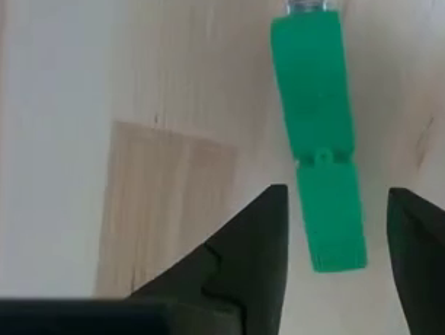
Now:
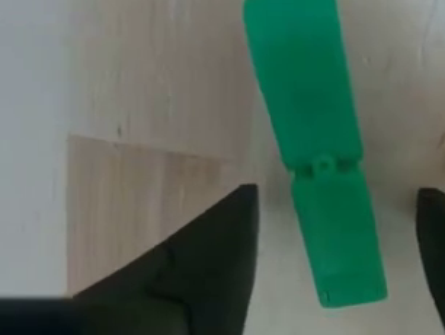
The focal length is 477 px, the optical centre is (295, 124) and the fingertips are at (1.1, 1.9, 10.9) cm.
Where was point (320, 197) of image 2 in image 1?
[319, 181]
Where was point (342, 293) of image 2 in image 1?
[331, 260]
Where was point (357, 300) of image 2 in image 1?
[342, 267]
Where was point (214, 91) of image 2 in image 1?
[237, 91]
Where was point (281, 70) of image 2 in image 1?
[296, 78]
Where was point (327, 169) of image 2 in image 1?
[326, 160]
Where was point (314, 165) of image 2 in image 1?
[316, 156]
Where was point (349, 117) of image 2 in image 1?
[346, 118]
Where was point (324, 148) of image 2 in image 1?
[324, 143]
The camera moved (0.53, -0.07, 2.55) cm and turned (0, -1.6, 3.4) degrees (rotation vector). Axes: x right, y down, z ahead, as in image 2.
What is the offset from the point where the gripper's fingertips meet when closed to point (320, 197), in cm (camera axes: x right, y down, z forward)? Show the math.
Same point in image 1: (319, 181)
Lens distortion: small
Corrected for the turn = (319, 181) rotated by (0, 1.6, -3.4) degrees = (336, 179)
Parallax in y = 179 - 197 = -18 px
Pixels from centre = 179 - 124 = 55 px
Depth = (focal length * move down - pixels from centre * move ahead) / parallax = (477 * (-0.07) - 55 * 2.55) / (-18) = (-33.39 - 140.25) / (-18) = -173.64 / (-18) = 9.6 cm
Right of the camera = (x - centre x) * depth / focal length = (320 - 295) * 9.6 / 477 = 0.5 cm
Down from the camera = (y - centre y) * depth / focal length = (197 - 124) * 9.6 / 477 = 1.5 cm
Offset = (right, down, depth) - fingertips = (0.5, 1.5, 9.6) - (1.1, 1.9, 10.9) = (-0.6, -0.4, -1.3) cm
Would closing now pinch that exact spot? yes
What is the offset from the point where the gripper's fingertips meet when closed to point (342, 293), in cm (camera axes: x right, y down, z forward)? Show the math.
Same point in image 1: (331, 260)
Lens distortion: small
Corrected for the turn = (331, 260) rotated by (0, 1.6, -3.4) degrees = (352, 258)
Parallax in y = 258 - 293 = -35 px
Pixels from centre = 258 - 124 = 134 px
Depth = (focal length * move down - pixels from centre * move ahead) / parallax = (477 * (-0.07) - 134 * 2.55) / (-35) = (-33.39 - 341.7) / (-35) = -375.09 / (-35) = 10.7 cm
Right of the camera = (x - centre x) * depth / focal length = (342 - 295) * 10.7 / 477 = 1.1 cm
Down from the camera = (y - centre y) * depth / focal length = (293 - 124) * 10.7 / 477 = 3.8 cm
Offset = (right, down, depth) - fingertips = (1.1, 3.8, 10.7) - (1.1, 1.9, 10.9) = (0.0, 1.9, -0.2) cm
Would closing now pinch that exact spot? maybe
